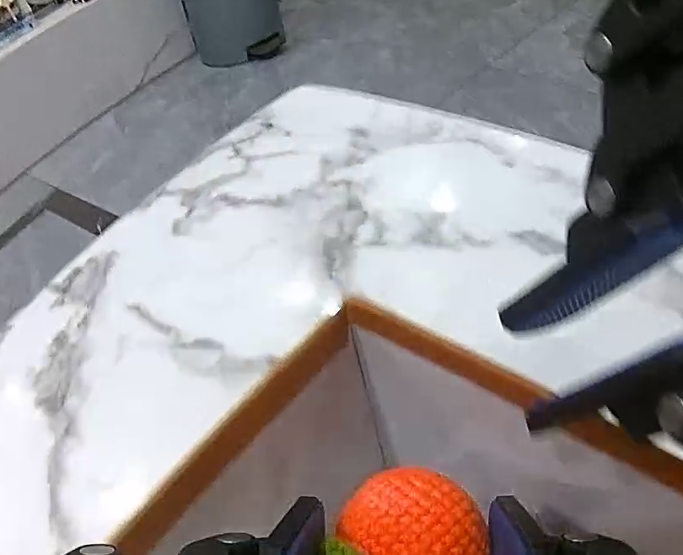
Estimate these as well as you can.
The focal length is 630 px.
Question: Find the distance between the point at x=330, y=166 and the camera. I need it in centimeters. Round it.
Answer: Roughly 44cm

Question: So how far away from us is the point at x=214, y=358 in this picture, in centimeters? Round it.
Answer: Roughly 32cm

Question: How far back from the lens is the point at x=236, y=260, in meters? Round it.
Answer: Roughly 0.38m

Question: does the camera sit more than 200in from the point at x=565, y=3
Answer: No

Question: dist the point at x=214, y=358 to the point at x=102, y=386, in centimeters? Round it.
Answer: Roughly 7cm

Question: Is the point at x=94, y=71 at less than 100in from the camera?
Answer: Yes

